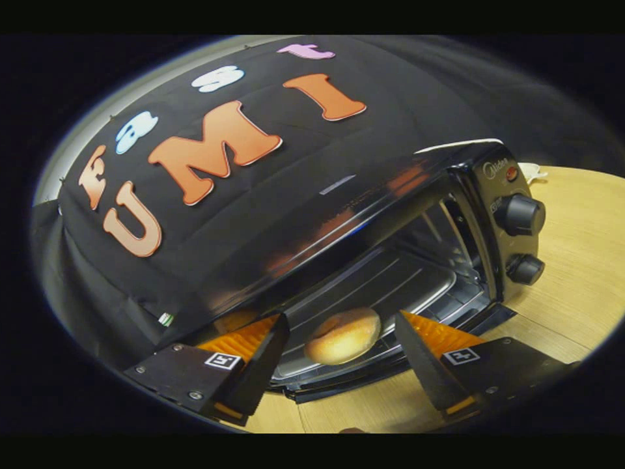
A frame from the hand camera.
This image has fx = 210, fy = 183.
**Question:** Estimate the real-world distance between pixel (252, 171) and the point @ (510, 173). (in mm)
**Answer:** Close to 582 millimetres.

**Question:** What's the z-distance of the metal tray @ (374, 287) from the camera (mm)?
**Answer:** Close to 206 millimetres.

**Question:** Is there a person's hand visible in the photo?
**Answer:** No, none is visible.

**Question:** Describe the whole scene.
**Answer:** A wide-angle view shows two gripper fingers with orange inner surfaces and square markers in front of a black countertop oven on a wooden table. A round, golden-brown item that looks like bread sits between the fingers near the open front of the oven. Behind it hangs dark cloth decorated with large colourful letters.

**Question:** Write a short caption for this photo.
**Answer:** Gripper facing a bun in a toaster oven

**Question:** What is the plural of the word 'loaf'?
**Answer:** Loaves

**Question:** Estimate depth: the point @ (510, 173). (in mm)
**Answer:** It's 82 millimetres away.

